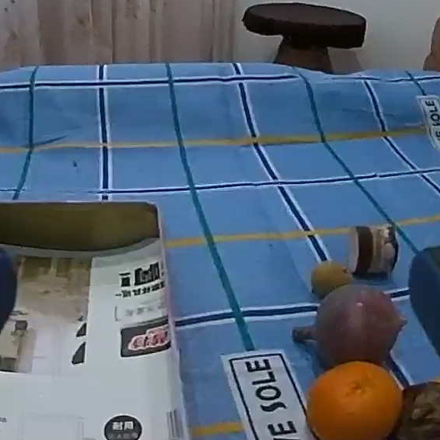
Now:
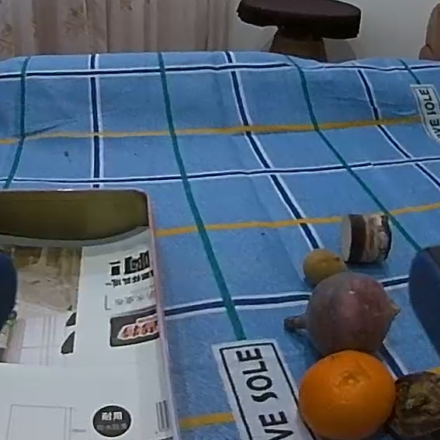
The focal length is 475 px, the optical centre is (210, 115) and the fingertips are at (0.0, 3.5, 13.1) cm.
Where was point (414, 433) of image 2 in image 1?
out of view
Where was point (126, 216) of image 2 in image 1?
[135, 228]
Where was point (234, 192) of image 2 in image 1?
[242, 204]
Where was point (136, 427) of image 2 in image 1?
[146, 436]
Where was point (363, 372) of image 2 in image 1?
[370, 382]
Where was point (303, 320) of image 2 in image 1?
[311, 331]
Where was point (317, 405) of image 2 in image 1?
[324, 415]
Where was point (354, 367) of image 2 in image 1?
[361, 377]
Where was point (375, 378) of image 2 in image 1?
[381, 388]
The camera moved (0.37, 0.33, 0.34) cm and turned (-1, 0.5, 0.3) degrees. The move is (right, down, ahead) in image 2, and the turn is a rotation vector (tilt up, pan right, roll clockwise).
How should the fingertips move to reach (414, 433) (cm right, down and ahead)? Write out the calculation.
Same point in image 1: out of view, so can't triangulate
Depth by eye ~ 17.1 cm
Right of the camera ~ 9.6 cm
Down from the camera ~ 14.9 cm
Offset = (right, down, depth) - fingertips = (9.6, 14.9, 17.1) - (0.0, 3.5, 13.1) = (9.6, 11.4, 4.0) cm
Would the fingertips close on that exact spot? no
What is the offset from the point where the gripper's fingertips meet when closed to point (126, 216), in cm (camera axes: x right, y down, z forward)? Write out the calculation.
Same point in image 1: (135, 228)
Lens distortion: small
Corrected for the turn = (135, 228) rotated by (1, -0.5, -0.3) degrees = (132, 220)
Shift in x = 132 - 126 = 6 px, too small to triangulate
Depth by eye ~ 32.0 cm
Right of the camera ~ -5.8 cm
Down from the camera ~ 7.0 cm
Offset = (right, down, depth) - fingertips = (-5.8, 7.0, 32.0) - (0.0, 3.5, 13.1) = (-5.8, 3.5, 18.9) cm
Would the fingertips close on that exact spot? no
